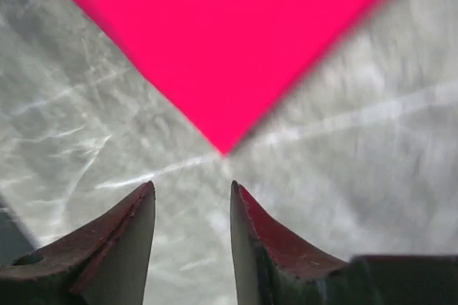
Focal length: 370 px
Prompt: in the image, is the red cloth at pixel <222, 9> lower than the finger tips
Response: no

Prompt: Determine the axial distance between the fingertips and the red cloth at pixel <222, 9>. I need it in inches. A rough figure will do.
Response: 5 in

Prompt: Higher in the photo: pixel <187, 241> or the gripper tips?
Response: the gripper tips

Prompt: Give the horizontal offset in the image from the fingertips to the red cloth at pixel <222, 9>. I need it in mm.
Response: 15 mm right

